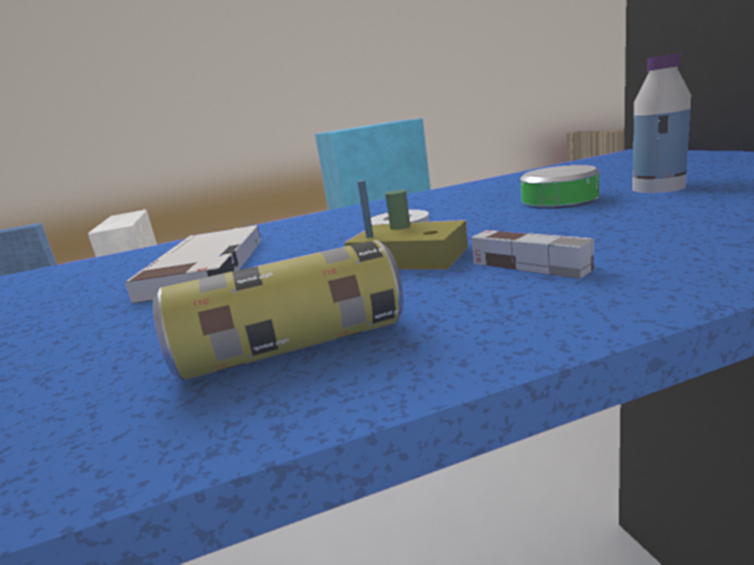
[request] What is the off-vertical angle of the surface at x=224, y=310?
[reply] 31 degrees
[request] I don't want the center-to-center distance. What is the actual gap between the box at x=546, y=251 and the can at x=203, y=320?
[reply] 101 mm
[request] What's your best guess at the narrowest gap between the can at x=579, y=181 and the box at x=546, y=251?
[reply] 171 mm
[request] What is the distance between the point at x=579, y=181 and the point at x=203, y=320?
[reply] 425 mm
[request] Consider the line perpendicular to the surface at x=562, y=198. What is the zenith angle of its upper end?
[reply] 90 degrees
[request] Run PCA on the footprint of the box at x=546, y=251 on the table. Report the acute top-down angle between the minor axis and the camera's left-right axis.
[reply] 40 degrees
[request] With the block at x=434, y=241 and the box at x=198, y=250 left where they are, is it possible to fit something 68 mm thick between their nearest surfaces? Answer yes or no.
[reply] yes
